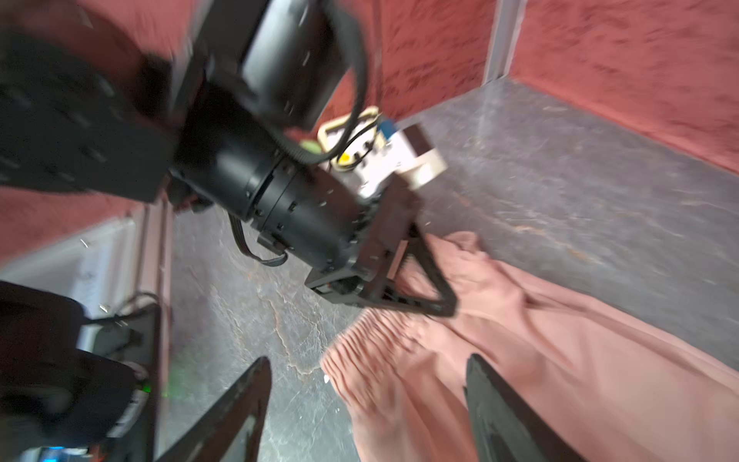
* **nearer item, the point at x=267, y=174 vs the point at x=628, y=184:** the point at x=267, y=174
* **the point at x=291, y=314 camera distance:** 0.30 m
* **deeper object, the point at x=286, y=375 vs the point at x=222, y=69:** the point at x=286, y=375
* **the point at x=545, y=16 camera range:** 0.49 m
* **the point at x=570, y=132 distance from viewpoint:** 0.43 m
